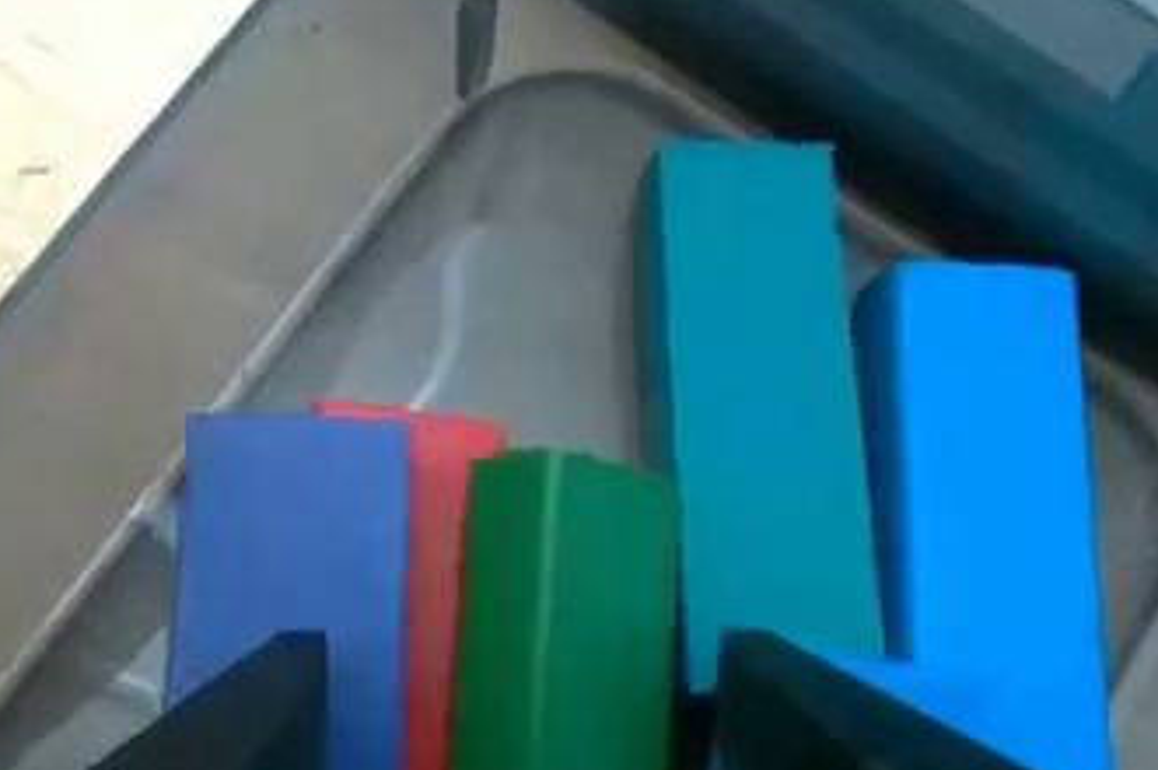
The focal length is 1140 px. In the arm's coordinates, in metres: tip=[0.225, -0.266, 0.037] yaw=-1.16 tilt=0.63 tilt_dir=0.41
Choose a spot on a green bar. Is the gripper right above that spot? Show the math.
Green bar: at (565, 761)
Spot straight below the gripper: (520, 673)
Offset right in the picture ≈ 0.004 m
Offset up in the picture ≈ -0.008 m
Picture right, in the arm's axes = (cos(yaw), sin(yaw)) = (cos(-1.16), sin(-1.16)) = (0.399, -0.917)
Picture up, in the arm's axes = (-sin(yaw), cos(yaw)) = (0.917, 0.399)
Move = offset right × picture right + offset up × picture up = 0.004 × (0.399, -0.917) + (-0.008) × (0.917, 0.399) = (-0.006, -0.007) m
Target = tip + move = (0.225, -0.266) + (-0.006, -0.007) = (0.219, -0.273) m
Distance to move = √((-0.006)² + (-0.007)²) = 0.009 m
Lined up (within 0.02 m)? 0.009 < 0.02, so yes
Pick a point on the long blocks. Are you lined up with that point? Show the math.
Long blocks: at (760, 400)
Spot straight below the gripper: (520, 673)
Offset right in the picture ≈ 0.031 m
Offset up in the picture ≈ 0.034 m
Picture right, in the arm's axes = (cos(yaw), sin(yaw)) = (cos(-1.16), sin(-1.16)) = (0.399, -0.917)
Picture up, in the arm's axes = (-sin(yaw), cos(yaw)) = (0.917, 0.399)
Move = offset right × picture right + offset up × picture up = 0.031 × (0.399, -0.917) + 0.034 × (0.917, 0.399) = (0.044, -0.015) m
Target = tip + move = (0.225, -0.266) + (0.044, -0.015) = (0.269, -0.281) m
Distance to move = √(0.044² + (-0.015)²) = 0.046 m
Lined up (within 0.02 m)? 0.046 ≥ 0.02, so no
